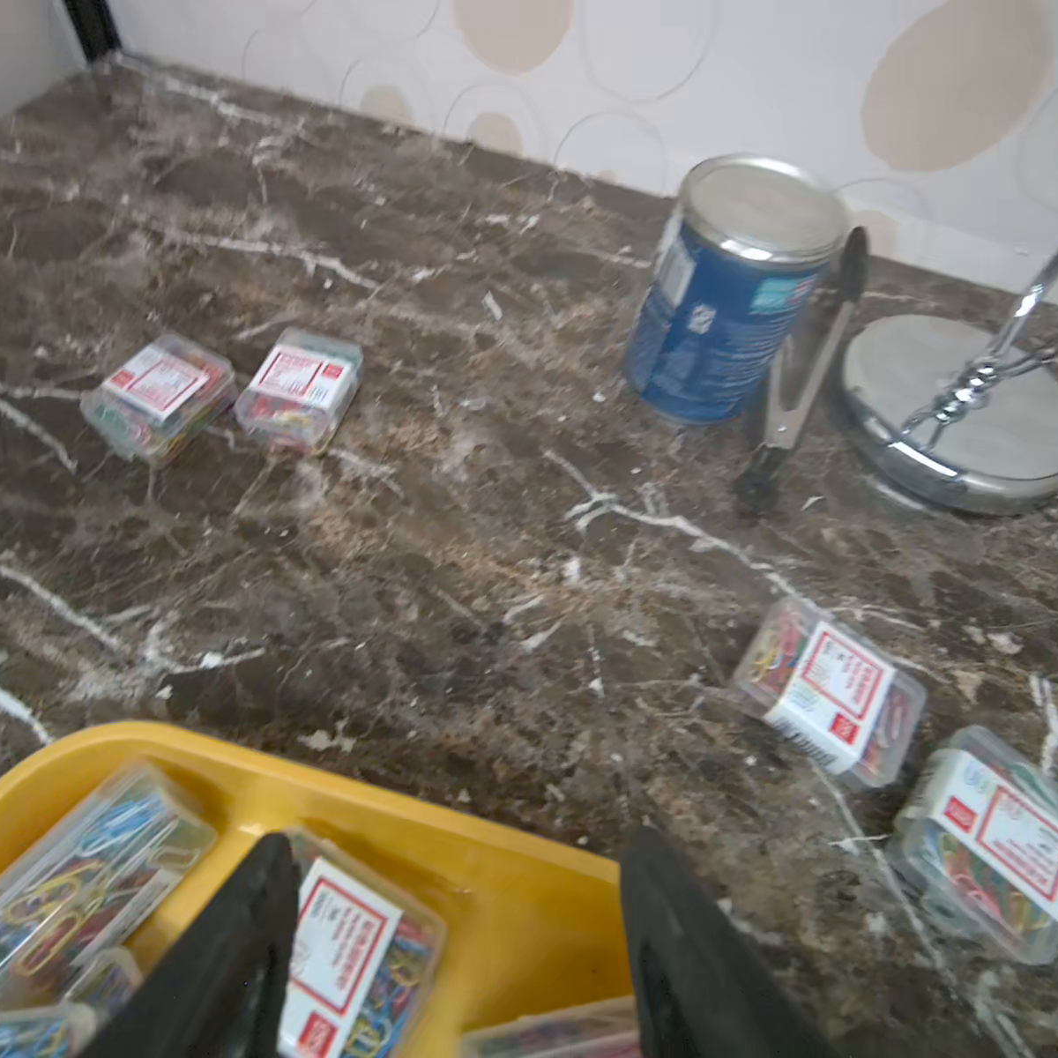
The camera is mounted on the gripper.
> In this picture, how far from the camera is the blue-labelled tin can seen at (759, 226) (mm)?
291 millimeters
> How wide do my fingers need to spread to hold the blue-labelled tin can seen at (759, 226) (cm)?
7.9 centimeters
